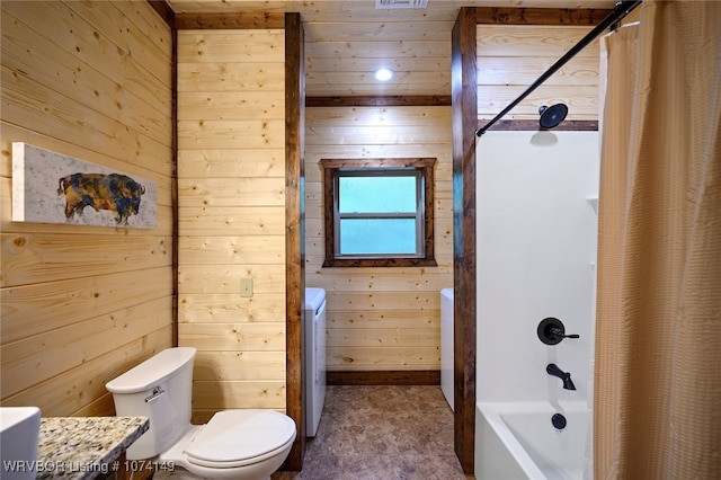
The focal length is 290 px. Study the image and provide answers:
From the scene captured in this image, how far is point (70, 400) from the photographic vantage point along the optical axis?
1.06 metres

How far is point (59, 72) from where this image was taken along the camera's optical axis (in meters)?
1.04

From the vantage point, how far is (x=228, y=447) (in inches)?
48.1

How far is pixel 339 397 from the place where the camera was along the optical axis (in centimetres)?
248

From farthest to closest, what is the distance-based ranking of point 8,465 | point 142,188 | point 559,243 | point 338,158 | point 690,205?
point 338,158 → point 559,243 → point 142,188 → point 690,205 → point 8,465

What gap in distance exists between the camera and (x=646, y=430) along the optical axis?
0.69 metres

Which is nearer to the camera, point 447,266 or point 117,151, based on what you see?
point 117,151

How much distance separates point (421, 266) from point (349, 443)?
4.95 feet

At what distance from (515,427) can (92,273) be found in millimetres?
2165

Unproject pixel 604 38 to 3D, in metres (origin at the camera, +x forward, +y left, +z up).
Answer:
(0.81, -0.69, 0.57)

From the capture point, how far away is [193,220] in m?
1.71

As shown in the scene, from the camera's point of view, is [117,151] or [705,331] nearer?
[705,331]

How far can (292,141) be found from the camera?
168cm

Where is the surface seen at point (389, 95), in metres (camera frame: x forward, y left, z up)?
(2.68, -0.27, 1.35)

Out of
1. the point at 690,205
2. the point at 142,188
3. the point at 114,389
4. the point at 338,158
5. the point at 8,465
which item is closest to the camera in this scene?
the point at 8,465

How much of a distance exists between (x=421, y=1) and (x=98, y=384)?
2429 mm

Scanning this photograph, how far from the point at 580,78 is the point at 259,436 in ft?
8.49

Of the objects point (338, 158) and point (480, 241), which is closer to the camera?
point (480, 241)

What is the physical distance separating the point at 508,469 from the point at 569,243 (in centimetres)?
122

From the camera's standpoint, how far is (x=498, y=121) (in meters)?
1.68

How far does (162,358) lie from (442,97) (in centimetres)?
290

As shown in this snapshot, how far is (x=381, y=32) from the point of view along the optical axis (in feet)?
6.09

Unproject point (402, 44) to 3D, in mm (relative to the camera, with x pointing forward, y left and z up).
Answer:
(1986, -293, 1355)
